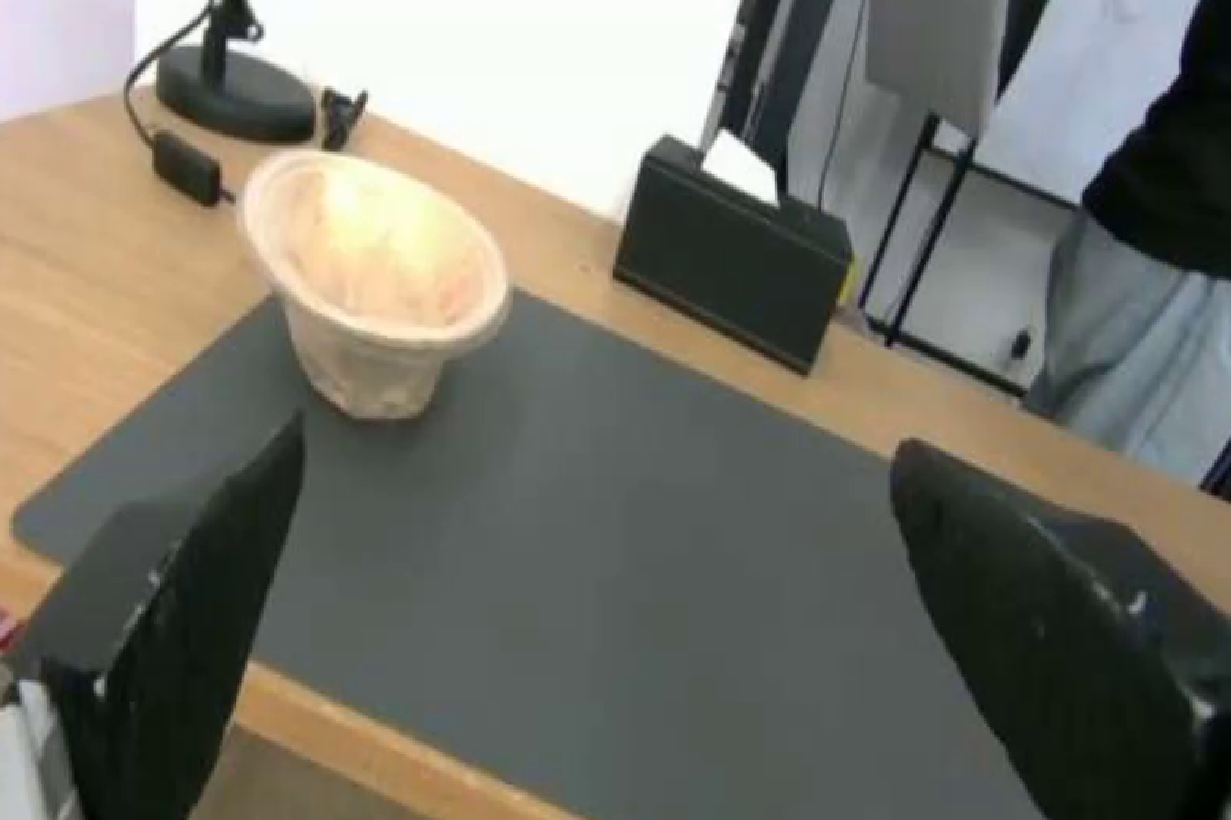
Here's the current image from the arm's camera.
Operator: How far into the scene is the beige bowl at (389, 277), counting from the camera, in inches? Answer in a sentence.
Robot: The range from the camera to the beige bowl at (389, 277) is 19.3 inches.
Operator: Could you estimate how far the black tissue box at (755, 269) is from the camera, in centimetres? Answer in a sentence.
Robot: The black tissue box at (755, 269) lies at roughly 66.2 centimetres from the camera.
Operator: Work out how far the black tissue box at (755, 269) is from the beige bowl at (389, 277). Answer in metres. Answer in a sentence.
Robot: Going straight from the black tissue box at (755, 269) to the beige bowl at (389, 277) covers 0.335 metres.
